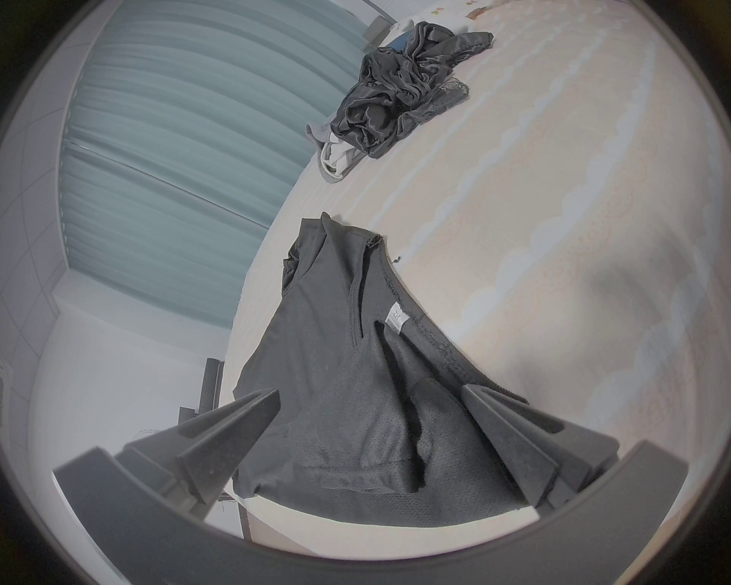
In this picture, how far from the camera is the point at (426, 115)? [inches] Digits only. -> 7.7
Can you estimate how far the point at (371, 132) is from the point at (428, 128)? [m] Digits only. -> 0.083
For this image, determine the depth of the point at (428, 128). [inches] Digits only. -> 7.7
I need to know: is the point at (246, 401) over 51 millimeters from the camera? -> Yes.
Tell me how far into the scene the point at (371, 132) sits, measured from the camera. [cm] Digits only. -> 23.4
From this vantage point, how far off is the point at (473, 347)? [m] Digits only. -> 0.098
